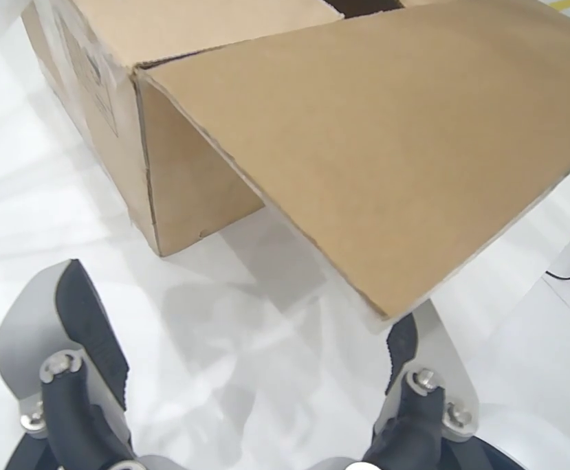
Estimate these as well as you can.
Verify: the point at (432, 209) has smaller depth from the camera than the point at (149, 181). -> Yes
what depth is the point at (239, 132) at
In centimeters, please. A rough figure will do. Leave out the unit. -> 11
Taking depth into account, what's the distance between the point at (432, 209) and the point at (355, 154) in centimeters? A rough figure will do. Leave out the unit. -> 3
